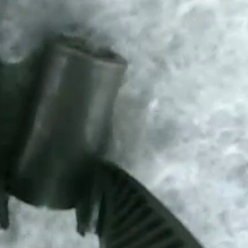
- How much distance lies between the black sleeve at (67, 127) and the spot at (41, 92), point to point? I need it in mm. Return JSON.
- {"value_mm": 8}
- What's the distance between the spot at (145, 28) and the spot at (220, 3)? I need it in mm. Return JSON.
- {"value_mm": 16}
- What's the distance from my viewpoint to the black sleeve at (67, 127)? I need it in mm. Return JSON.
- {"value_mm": 97}
